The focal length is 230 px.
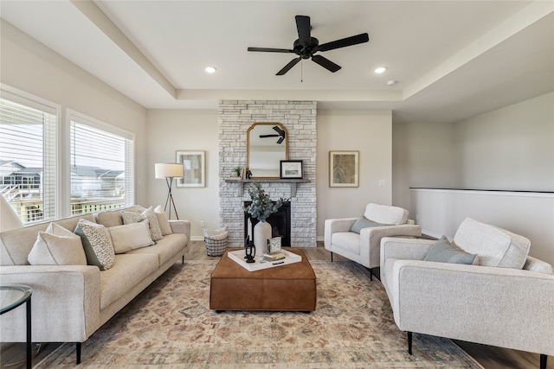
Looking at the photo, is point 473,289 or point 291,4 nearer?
point 473,289

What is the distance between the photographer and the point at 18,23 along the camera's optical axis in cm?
201

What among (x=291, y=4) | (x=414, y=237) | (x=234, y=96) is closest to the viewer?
(x=291, y=4)

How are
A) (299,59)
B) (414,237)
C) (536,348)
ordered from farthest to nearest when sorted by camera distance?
(414,237) → (299,59) → (536,348)

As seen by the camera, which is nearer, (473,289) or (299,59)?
(473,289)

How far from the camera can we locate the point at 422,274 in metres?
1.46

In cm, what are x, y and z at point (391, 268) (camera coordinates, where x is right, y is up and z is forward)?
(96, -70, 188)

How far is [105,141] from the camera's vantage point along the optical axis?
11.2 ft

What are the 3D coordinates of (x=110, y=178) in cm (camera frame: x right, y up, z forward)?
(-265, 10, 358)

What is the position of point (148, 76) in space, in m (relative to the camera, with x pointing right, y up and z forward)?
(-1.74, 1.47, 3.05)

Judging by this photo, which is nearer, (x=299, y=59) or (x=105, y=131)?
(x=299, y=59)

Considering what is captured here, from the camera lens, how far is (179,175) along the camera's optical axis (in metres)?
3.67

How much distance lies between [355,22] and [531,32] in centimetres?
166

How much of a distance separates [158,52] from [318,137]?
2892 millimetres

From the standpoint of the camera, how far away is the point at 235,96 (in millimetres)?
3977

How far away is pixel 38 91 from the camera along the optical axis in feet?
7.50

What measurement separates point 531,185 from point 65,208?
7072 millimetres

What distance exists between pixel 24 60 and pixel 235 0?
209 cm

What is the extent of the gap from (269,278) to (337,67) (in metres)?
2.36

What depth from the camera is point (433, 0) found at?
1985 mm

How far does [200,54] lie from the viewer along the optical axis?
2.84 m

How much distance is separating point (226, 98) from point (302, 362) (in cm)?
381

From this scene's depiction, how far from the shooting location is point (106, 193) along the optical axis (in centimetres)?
349
